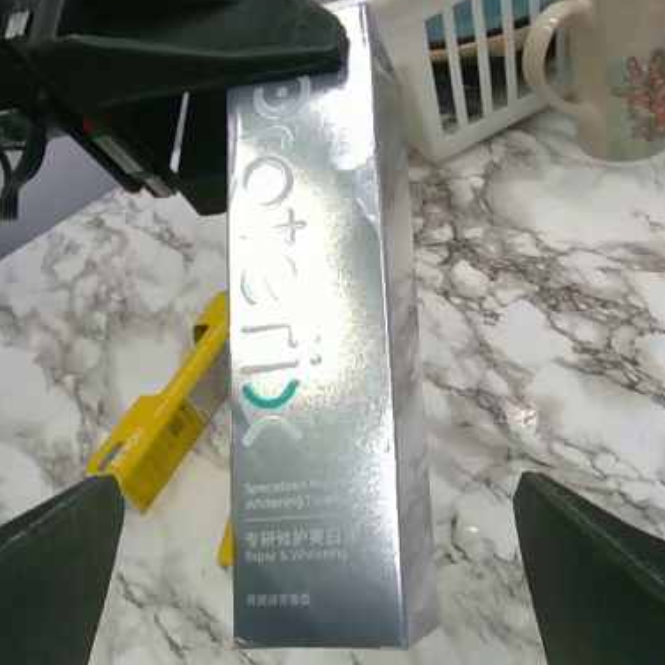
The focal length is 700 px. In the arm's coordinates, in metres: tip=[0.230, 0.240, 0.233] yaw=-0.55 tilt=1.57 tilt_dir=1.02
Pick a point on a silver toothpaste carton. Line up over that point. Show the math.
Silver toothpaste carton: pixel (331, 512)
Going straight down, the gripper lands at: (333, 527)
Offset right in the image ≈ 0.000 m
Offset up in the image ≈ 0.004 m
Image right, in the arm's axes = (cos(yaw), sin(yaw)) = (cos(-0.55), sin(-0.55)) = (0.853, -0.523)
Image up, in the arm's axes = (-sin(yaw), cos(yaw)) = (0.523, 0.853)
Move = offset right × image right + offset up × image up = 0.000 × (0.853, -0.523) + 0.004 × (0.523, 0.853) = (0.002, 0.003) m
New position = tip + move = (0.230, 0.240) + (0.002, 0.003) = (0.232, 0.243) m
Length of the move = √(0.002² + 0.003²) = 0.004 m
Already lined up (within 0.02 m)? 0.004 < 0.02, so yes
